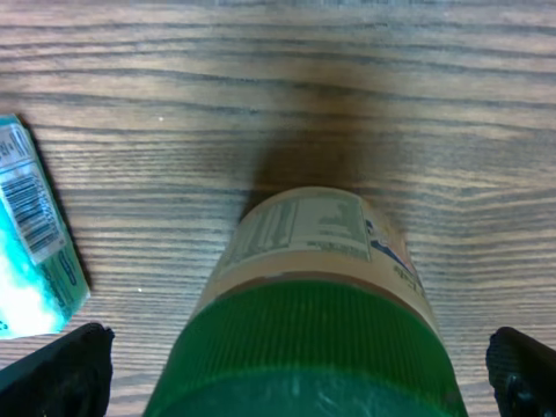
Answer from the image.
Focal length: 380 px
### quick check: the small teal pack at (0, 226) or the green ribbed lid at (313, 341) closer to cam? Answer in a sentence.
The green ribbed lid sits closer.

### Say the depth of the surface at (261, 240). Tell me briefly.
Approximately 9.9 centimetres.

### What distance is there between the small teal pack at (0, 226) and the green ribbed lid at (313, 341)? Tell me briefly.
11.5 centimetres or so.

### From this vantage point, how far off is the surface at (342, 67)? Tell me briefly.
11.7 centimetres from the camera.

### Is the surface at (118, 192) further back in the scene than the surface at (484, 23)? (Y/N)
Y

